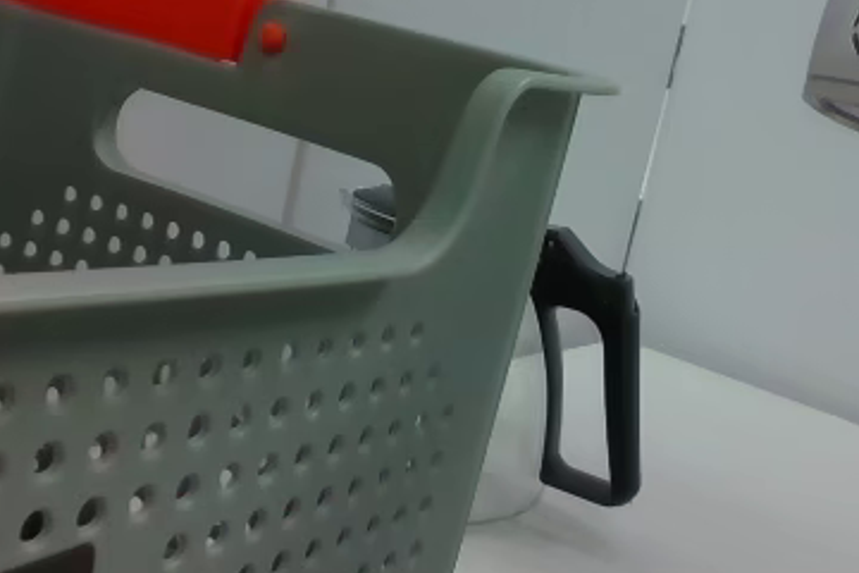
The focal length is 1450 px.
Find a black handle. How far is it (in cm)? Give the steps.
Position in the image: (573, 280)
Endpoints: (585, 249), (585, 500)
Size in pixels = 500 - 249 = 251 px
Physical size ≈ 10.1 cm
Distance = focal length · physical size / size in pixels = 1450 · 10.1 / 251 = 58.3 cm
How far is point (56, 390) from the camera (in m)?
0.205
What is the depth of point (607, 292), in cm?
56.2
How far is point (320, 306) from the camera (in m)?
0.253
